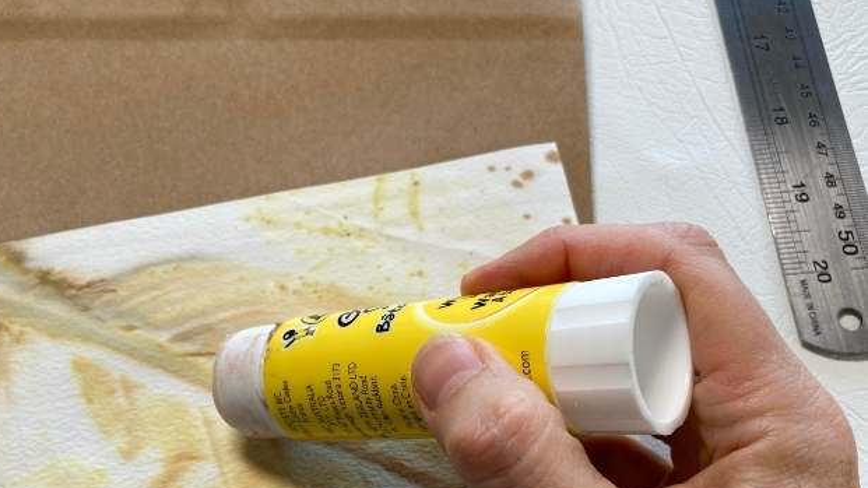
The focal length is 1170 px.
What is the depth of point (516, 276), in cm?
34.1
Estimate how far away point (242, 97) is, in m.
0.405
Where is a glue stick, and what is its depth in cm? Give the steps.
Position in the image: (527, 326)
Edges: (213, 381), (686, 343)
Size in pixels = sqrt((686 - 213)^2 + (381 - 343)^2) = 475 px
Physical size: about 11.3 cm
Depth = focal length * physical size / size in pixels = 1170 * 11.3 / 475 = 27.8 cm
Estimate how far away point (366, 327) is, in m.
0.298
